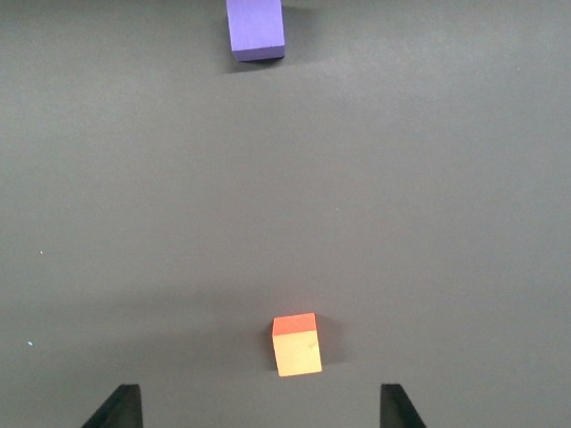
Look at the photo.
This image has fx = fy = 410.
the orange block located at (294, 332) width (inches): 2
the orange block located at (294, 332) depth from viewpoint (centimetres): 55
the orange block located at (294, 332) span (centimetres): 8
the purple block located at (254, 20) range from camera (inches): 18
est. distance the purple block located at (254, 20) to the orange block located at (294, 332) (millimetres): 385
